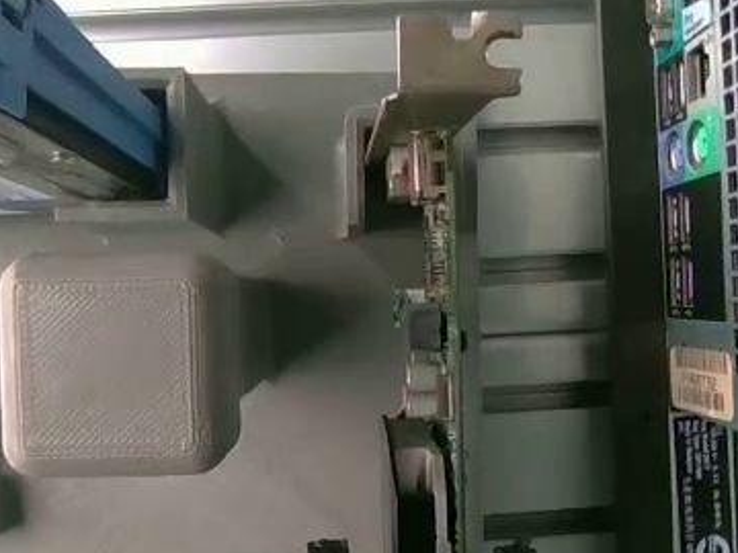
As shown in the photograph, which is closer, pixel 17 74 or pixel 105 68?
pixel 17 74

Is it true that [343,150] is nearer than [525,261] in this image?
Yes

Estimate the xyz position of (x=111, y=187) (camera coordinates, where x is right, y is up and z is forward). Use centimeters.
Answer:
(-6.1, 2.1, 19.3)

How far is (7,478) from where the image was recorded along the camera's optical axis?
0.240 meters

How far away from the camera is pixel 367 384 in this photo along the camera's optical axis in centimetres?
24.5

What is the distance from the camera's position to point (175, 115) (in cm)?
20.6

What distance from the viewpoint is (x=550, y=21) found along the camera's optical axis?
0.826 ft

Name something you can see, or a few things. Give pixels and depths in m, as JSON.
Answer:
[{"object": "grey holder tray", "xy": [290, 437], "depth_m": 0.244}, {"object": "gpu", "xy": [429, 357], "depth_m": 0.171}]

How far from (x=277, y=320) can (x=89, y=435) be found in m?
0.144

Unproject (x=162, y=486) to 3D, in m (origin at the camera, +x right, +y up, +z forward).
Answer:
(-0.062, -0.064, 0.242)

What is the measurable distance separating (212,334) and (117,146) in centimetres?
8.7

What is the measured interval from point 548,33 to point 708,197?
0.262 feet

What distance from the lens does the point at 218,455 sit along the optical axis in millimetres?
105

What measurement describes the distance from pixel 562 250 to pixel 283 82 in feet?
0.326

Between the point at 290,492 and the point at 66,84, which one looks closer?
the point at 66,84

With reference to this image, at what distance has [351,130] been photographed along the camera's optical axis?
206mm

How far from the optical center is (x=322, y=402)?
24.5 cm

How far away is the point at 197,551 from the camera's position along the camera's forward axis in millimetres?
242
